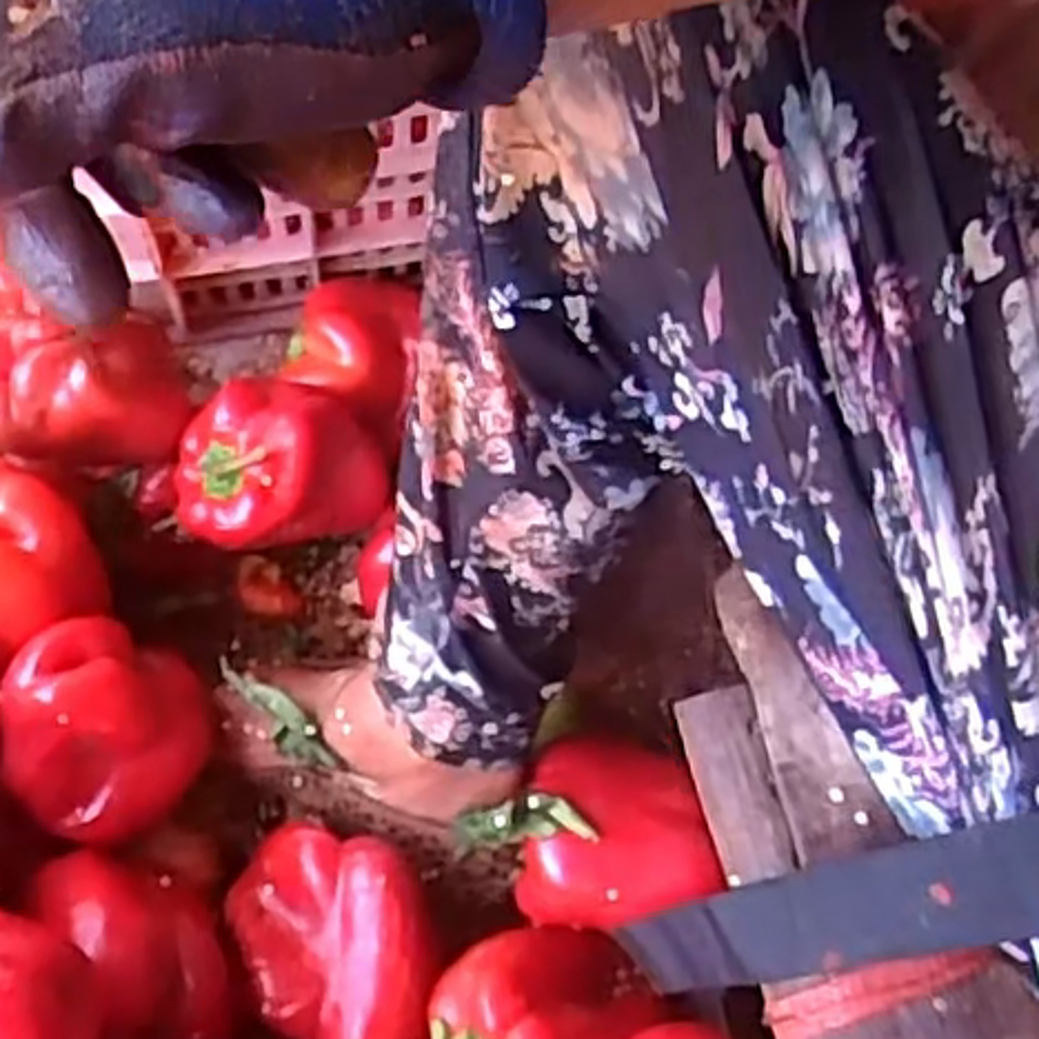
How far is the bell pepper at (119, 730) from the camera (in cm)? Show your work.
Edge pixels: (102, 616), (102, 845)
True size ≈ 10.2 cm
Size in the image = 845 − 616 = 229 px
Focal length ≈ 1300 px
Depth = focal length × true size ÷ size in the image = 1300 × 10.2 ÷ 229 = 57.9 cm
